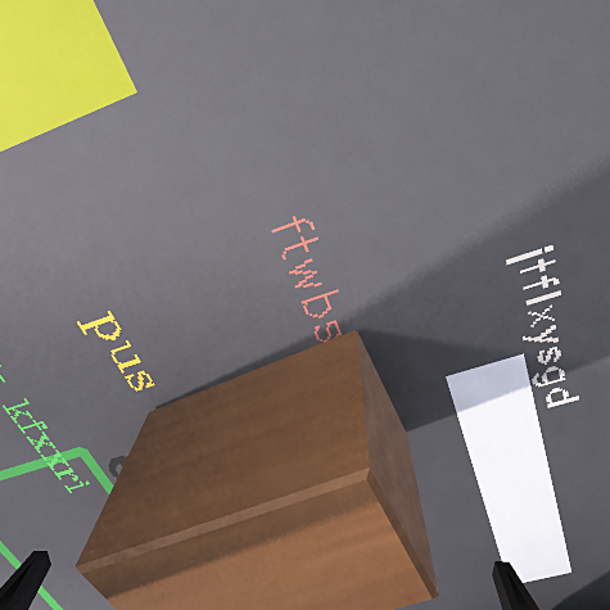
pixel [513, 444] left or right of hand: right
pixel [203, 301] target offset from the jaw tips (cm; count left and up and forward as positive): (2, 5, 3)
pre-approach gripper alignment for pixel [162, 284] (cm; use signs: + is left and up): (3, 5)
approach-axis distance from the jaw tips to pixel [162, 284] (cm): 3
